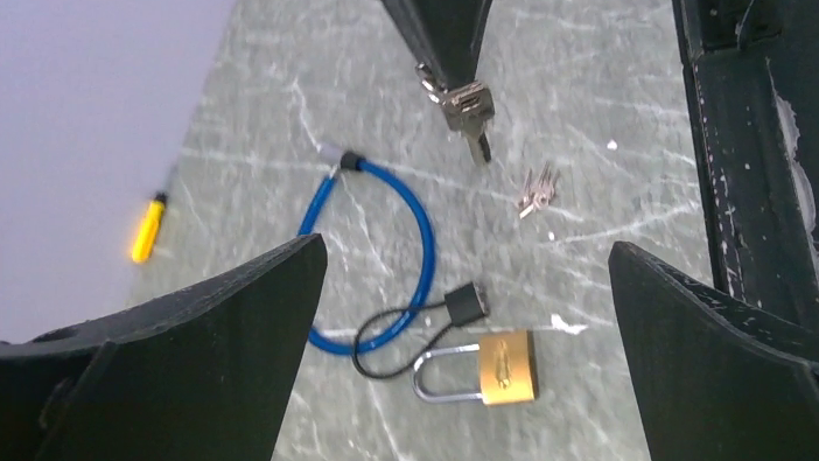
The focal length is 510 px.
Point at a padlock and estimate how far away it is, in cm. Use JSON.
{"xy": [506, 362], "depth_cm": 42.3}
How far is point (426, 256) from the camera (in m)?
0.51
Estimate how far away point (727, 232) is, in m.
0.41
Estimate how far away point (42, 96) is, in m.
0.59
